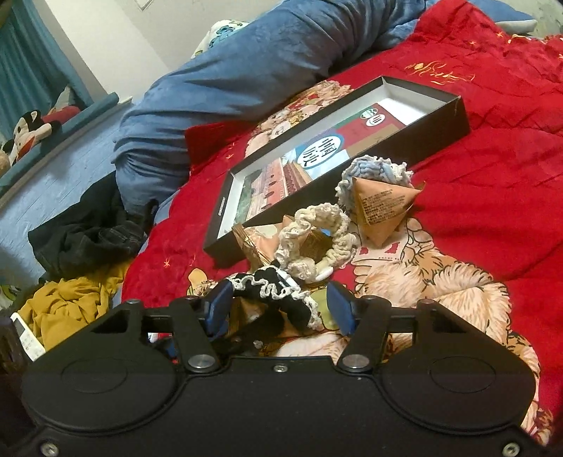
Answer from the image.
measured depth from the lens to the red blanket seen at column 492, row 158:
0.171 metres.
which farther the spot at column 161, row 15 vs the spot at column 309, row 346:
The spot at column 161, row 15.
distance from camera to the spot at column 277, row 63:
0.619 metres.
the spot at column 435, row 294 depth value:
0.137 metres.
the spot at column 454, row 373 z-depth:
0.043 metres.
